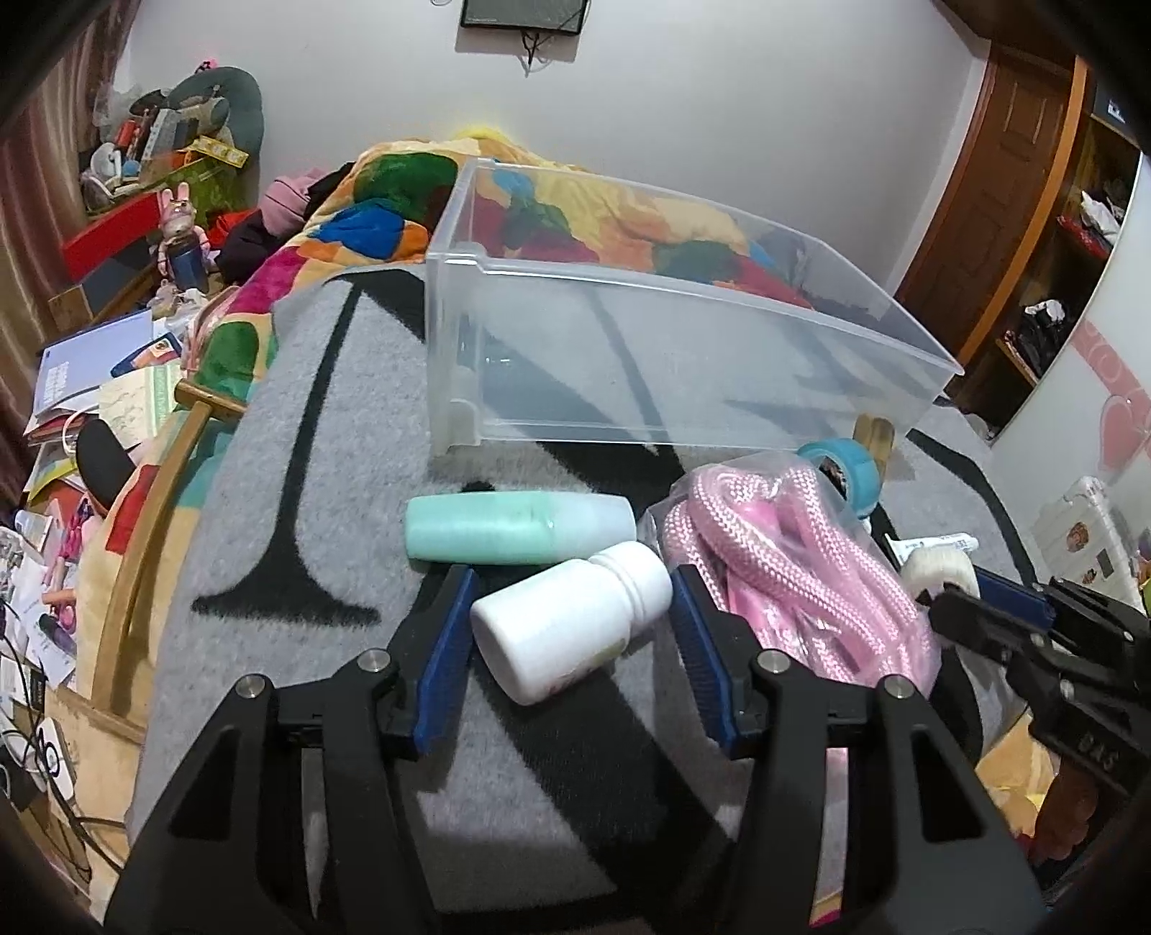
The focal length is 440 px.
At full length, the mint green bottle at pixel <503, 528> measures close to 70 mm.
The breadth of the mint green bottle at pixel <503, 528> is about 23 mm.
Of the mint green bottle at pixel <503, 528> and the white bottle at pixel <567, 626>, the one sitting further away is the mint green bottle.
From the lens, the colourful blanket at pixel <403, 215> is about 541 mm away.
